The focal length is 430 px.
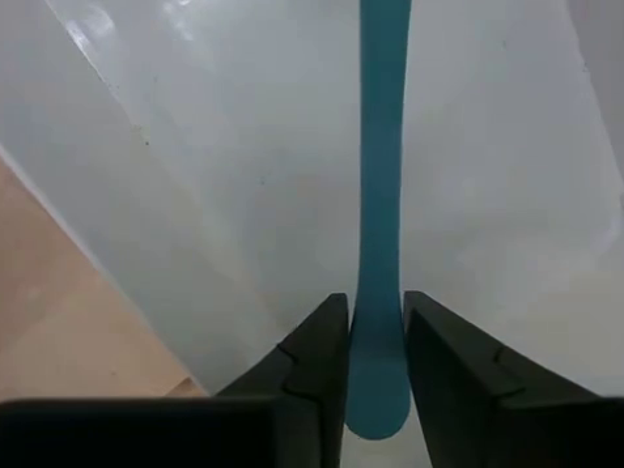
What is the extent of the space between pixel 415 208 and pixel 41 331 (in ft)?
0.401

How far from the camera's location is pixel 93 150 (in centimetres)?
11.8

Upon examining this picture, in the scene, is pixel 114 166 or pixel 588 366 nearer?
pixel 114 166

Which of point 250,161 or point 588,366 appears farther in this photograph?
point 588,366

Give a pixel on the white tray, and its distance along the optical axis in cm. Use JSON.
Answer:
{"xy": [510, 154], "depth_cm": 13.3}

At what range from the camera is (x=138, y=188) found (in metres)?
0.123

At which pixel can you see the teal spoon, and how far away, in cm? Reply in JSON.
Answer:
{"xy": [380, 195], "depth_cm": 9.2}

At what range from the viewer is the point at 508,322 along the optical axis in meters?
0.150

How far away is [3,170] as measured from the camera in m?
0.121

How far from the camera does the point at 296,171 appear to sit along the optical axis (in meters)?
0.127

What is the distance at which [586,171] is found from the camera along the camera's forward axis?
0.137 m

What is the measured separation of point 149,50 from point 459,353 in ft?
0.348

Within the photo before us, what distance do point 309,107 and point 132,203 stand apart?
0.057 metres

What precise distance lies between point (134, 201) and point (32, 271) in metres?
0.038

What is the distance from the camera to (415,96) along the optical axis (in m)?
0.124

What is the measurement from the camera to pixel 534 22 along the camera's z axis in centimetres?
12.1

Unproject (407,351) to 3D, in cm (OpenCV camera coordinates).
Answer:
(2.2, 2.7, 9.5)

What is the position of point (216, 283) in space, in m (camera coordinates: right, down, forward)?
(-0.029, 0.015, 0.134)
